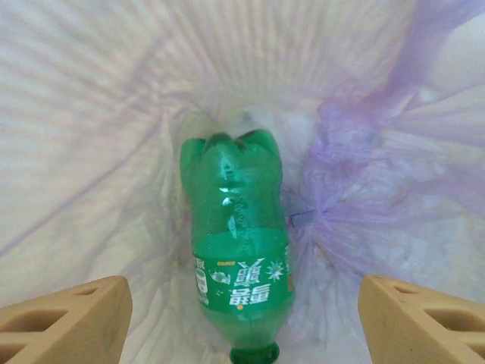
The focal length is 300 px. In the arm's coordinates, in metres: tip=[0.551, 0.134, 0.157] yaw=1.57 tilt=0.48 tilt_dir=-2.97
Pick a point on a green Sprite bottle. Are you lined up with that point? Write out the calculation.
Green Sprite bottle: at (235, 243)
Where the gripper would land: (254, 248)
Error right in the picture ≈ -0.010 m
Error up in the picture ≈ 0.003 m
Picture right, in the arm's axes = (cos(yaw), sin(yaw)) = (cos(1.57), sin(1.57)) = (0.001, 1.000)
Picture up, in the arm's axes = (-sin(yaw), cos(yaw)) = (-1.000, 0.001)
Move = error right × picture right + error up × picture up = -0.010 × (0.001, 1.000) + 0.003 × (-1.000, 0.001) = (-0.003, -0.010) m
Target = tip + move = (0.551, 0.134) + (-0.003, -0.010) = (0.548, 0.124) m
Distance to move = √((-0.003)² + (-0.010)²) = 0.010 m
Lined up (within 0.02 m)? 0.010 < 0.02, so yes
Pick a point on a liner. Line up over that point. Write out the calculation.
Liner: at (114, 114)
Where the gripper would land: (254, 248)
Error right in the picture ≈ -0.051 m
Error up in the picture ≈ 0.060 m
Picture right, in the arm's axes = (cos(yaw), sin(yaw)) = (cos(1.57), sin(1.57)) = (0.001, 1.000)
Picture up, in the arm's axes = (-sin(yaw), cos(yaw)) = (-1.000, 0.001)
Move = error right × picture right + error up × picture up = -0.051 × (0.001, 1.000) + 0.060 × (-1.000, 0.001) = (-0.060, -0.051) m
Target = tip + move = (0.551, 0.134) + (-0.060, -0.051) = (0.491, 0.083) m
Distance to move = √((-0.060)² + (-0.051)²) = 0.079 m
Lined up to begin with (within 0.02 m)? 0.079 ≥ 0.02, so no
